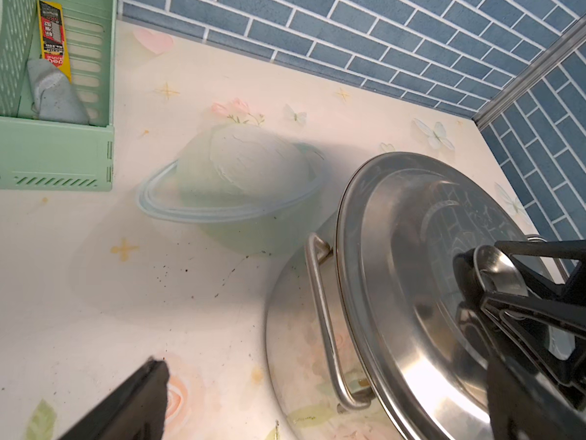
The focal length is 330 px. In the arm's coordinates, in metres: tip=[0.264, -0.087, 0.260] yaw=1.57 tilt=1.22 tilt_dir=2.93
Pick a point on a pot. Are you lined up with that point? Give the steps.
Pot: at (378, 344)
Spot straight below the gripper: (173, 433)
Offset right in the image ≈ 0.076 m
Offset up in the image ≈ 0.030 m
Image right, in the arm's axes = (cos(yaw), sin(yaw)) = (cos(1.57), sin(1.57)) = (0.001, 1.000)
Image up, in the arm's axes = (-sin(yaw), cos(yaw)) = (-1.000, 0.001)
Move = offset right × image right + offset up × image up = 0.076 × (0.001, 1.000) + 0.030 × (-1.000, 0.001) = (-0.030, 0.076) m
Target = tip + move = (0.264, -0.087) + (-0.030, 0.076) = (0.234, -0.011) m
Distance to move = √((-0.030)² + 0.076²) = 0.082 m
Lined up (within 0.02 m)? 0.082 ≥ 0.02, so no
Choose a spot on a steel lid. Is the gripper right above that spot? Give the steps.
Steel lid: at (417, 215)
Spot straight below the gripper: (173, 433)
Offset right in the image ≈ 0.116 m
Offset up in the image ≈ 0.120 m
Image right, in the arm's axes = (cos(yaw), sin(yaw)) = (cos(1.57), sin(1.57)) = (0.001, 1.000)
Image up, in the arm's axes = (-sin(yaw), cos(yaw)) = (-1.000, 0.001)
Move = offset right × image right + offset up × image up = 0.116 × (0.001, 1.000) + 0.120 × (-1.000, 0.001) = (-0.120, 0.116) m
Target = tip + move = (0.264, -0.087) + (-0.120, 0.116) = (0.144, 0.029) m
Distance to move = √((-0.120)² + 0.116²) = 0.167 m
Lined up (within 0.02 m)? 0.167 ≥ 0.02, so no
